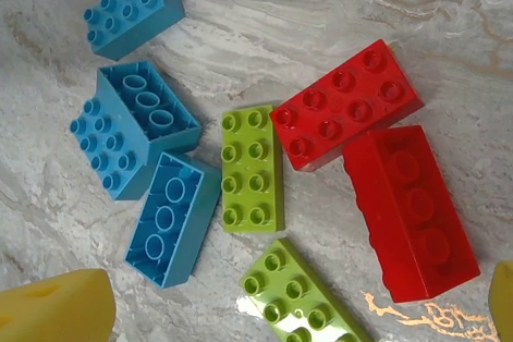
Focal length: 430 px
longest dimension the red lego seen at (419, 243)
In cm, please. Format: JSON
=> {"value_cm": 6.3}
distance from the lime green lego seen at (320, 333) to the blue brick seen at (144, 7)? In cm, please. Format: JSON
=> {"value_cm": 20.6}
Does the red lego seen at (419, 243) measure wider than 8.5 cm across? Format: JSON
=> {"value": false}
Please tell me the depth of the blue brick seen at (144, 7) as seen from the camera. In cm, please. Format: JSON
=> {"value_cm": 25.7}
